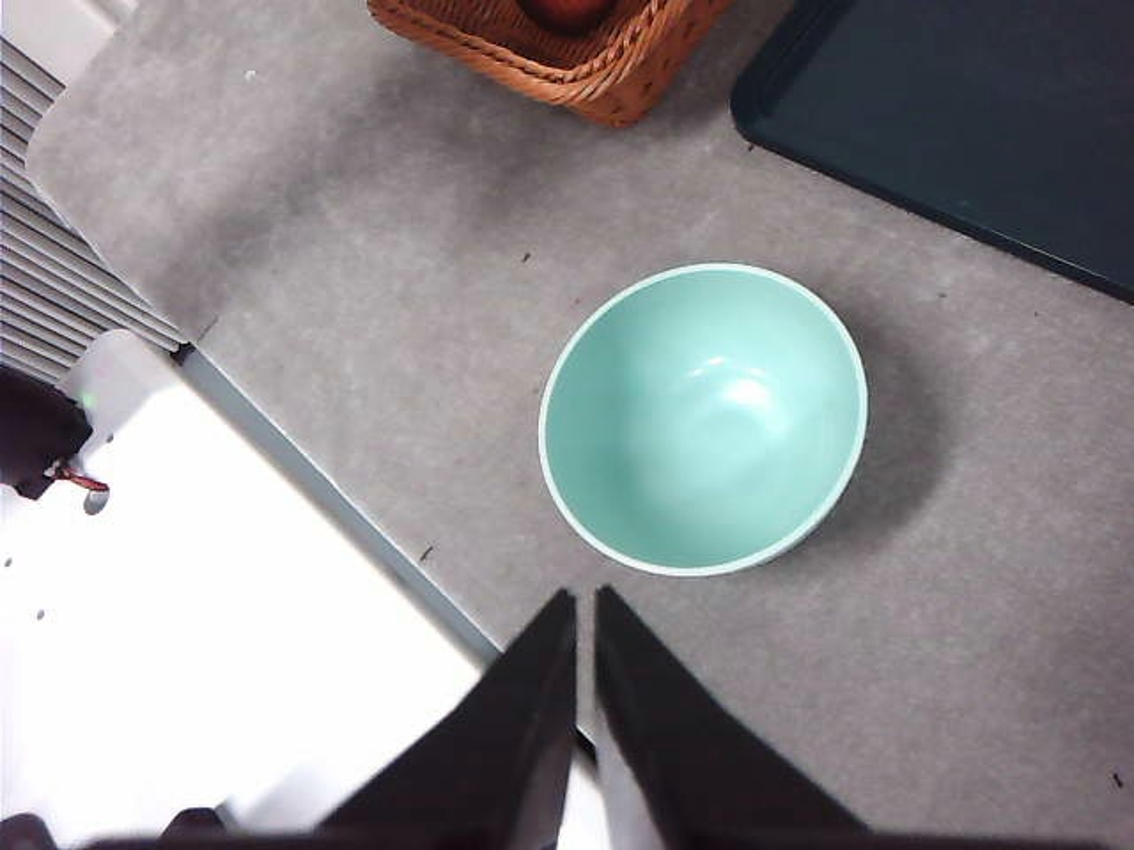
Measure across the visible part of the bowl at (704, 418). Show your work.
Physical size ≈ 11.5 cm
Edge pixels: (539, 419), (865, 419)
Size in pixels = 865 − 539 = 326 px
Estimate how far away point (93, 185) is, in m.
0.583
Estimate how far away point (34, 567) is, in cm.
46.2
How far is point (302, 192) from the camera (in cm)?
49.4
